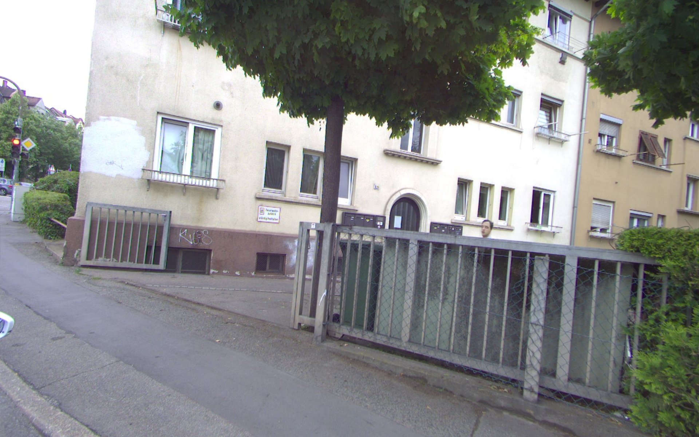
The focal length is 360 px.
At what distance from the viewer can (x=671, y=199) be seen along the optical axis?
14.5 m

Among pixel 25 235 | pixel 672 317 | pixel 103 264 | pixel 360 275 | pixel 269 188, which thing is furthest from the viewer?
pixel 25 235

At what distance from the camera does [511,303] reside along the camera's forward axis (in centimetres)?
311

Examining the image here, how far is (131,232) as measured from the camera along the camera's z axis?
679 cm

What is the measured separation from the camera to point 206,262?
756cm

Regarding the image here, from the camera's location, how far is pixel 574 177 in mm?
12367

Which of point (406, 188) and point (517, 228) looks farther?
point (517, 228)

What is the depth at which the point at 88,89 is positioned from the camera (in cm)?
655

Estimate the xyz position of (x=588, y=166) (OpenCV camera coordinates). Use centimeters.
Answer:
(837, -210, 1265)

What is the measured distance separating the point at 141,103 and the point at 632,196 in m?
16.2

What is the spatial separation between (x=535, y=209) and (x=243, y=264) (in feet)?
34.9

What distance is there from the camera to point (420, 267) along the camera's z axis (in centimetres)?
354

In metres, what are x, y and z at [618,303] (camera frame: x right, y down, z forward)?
(2.03, 0.55, 2.73)

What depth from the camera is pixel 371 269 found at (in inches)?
152

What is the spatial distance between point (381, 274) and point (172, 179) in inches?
205

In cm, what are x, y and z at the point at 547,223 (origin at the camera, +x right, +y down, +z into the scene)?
(670, -17, 1227)

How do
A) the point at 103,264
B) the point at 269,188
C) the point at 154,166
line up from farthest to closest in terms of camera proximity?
the point at 269,188 > the point at 154,166 > the point at 103,264

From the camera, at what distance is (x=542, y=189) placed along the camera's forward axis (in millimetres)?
11834

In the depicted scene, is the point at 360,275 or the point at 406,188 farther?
the point at 406,188

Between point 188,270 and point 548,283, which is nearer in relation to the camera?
point 548,283

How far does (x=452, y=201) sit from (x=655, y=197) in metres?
9.89

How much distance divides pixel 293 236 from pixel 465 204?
538cm

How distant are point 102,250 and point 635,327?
7838 mm
